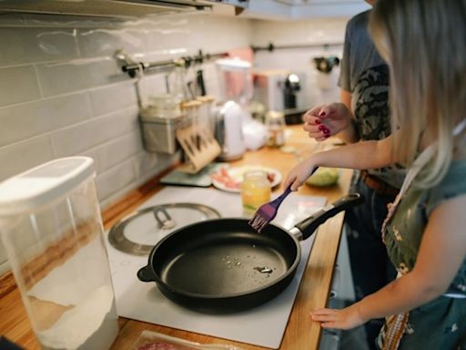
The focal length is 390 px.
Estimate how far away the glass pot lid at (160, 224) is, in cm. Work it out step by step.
Edges: (115, 249), (201, 203)
Real size: about 26.8 cm
Size in pixels = sqrt((201 - 115)^2 + (249 - 203)^2) = 98 px
Depth = focal length * real size / size in pixels = 390 * 26.8 / 98 = 106.7 cm
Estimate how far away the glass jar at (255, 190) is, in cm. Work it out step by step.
Edges: (251, 170), (251, 216)
Real size: about 13.1 cm
Size in pixels = 216 - 170 = 46 px
Depth = focal length * real size / size in pixels = 390 * 13.1 / 46 = 111.1 cm
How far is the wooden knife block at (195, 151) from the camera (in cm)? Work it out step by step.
Edges: (194, 124), (194, 173)
Real size: about 17.8 cm
Size in pixels = 173 - 124 = 49 px
Depth = focal length * real size / size in pixels = 390 * 17.8 / 49 = 141.7 cm
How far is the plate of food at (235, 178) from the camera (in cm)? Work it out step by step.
Edges: (211, 177), (282, 178)
Real size: about 24.5 cm
Size in pixels = sqrt((282 - 211)^2 + (178 - 177)^2) = 71 px
Depth = focal length * real size / size in pixels = 390 * 24.5 / 71 = 134.6 cm
